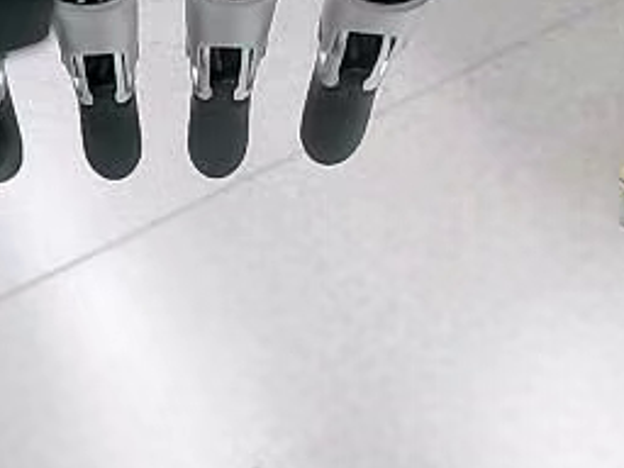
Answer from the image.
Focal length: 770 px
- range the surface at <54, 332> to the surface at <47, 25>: 56 cm
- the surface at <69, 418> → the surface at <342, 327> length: 23 cm
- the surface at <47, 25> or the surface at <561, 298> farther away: the surface at <561, 298>
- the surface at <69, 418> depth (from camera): 57 cm
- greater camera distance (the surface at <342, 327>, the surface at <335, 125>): the surface at <342, 327>
